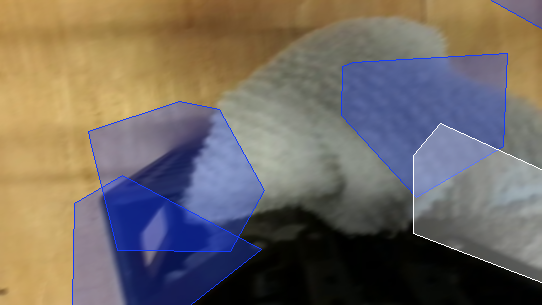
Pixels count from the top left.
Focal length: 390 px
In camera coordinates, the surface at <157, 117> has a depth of 25.3 centimeters.
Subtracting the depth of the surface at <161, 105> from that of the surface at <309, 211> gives -11.8 centimeters.
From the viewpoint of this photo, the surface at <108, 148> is 25.3 centimeters away.
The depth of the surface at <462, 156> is 11.3 centimeters.
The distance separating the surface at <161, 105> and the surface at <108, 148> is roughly 4.5 centimeters.
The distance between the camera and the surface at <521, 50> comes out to 27.4 centimeters.
